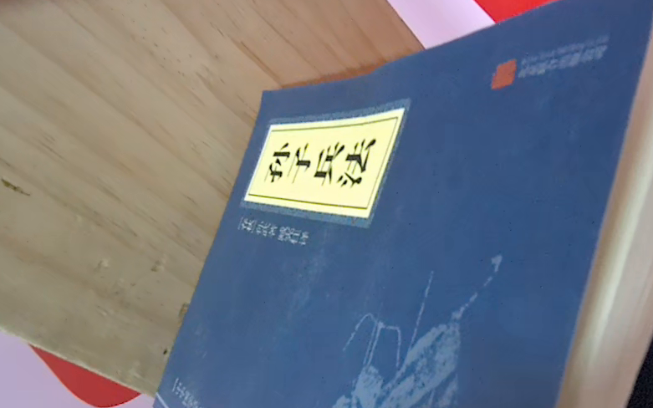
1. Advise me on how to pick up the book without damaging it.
Grip it gently by its edges, keeping it closed.
2. What is the distance between the top navy book at (425,269) and the spot at pixel (408,88), measured point to point? Measure in metres. Return JSON.
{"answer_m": 0.056}
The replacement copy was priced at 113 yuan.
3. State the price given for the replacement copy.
The replacement copy was priced at 113 yuan.
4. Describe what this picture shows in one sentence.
A blue paperback book with a pale yellow title label bearing Chinese characters lies by a light wooden surface, with patches of red and pale pink around it.
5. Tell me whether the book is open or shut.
Shut.
